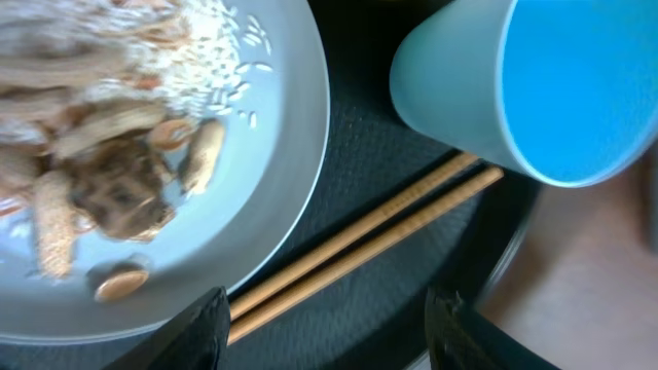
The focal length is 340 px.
distance left right from fingers to the blue cup at (524, 75)? Report lengths in m. Roughly is fine.
right by 0.08 meters

Tell me the sideways offset of the plate at (227, 231) relative to the end effector. Report lengths in m. Roughly is fine.
left by 0.05 meters

How big a vertical shift, in the gripper's frame, aims the gripper at the blue cup at (524, 75)? Report lengths in m. Roughly is fine.
up by 0.05 meters

remaining end effector advance to the blue cup at (524, 75)? Report lengths in m. Roughly is fine.
0.08 meters

